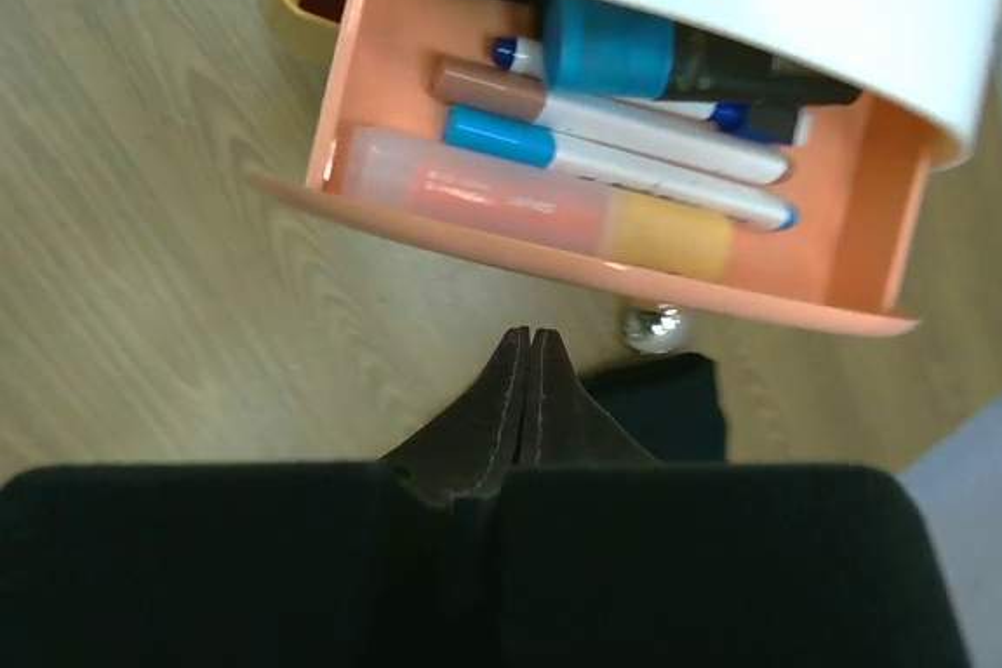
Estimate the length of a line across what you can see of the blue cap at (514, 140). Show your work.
Actual span ≈ 3.1 cm
Opposite edges: (445, 121), (556, 152)
Apparent span = √((556 - 445)² + (152 - 121)²) = 115 px
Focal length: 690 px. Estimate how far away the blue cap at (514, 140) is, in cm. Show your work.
Depth = focal length × actual span / apparent span = 690 × 3.1 / 115 = 18.6 cm
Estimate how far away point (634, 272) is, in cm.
14.4
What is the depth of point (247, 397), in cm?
35.3
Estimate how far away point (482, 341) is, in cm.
39.9
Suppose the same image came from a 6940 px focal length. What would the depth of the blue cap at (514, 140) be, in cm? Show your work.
Depth = focal length × actual span / apparent span = 6940 × 3.1 / 115 = 187.1 cm
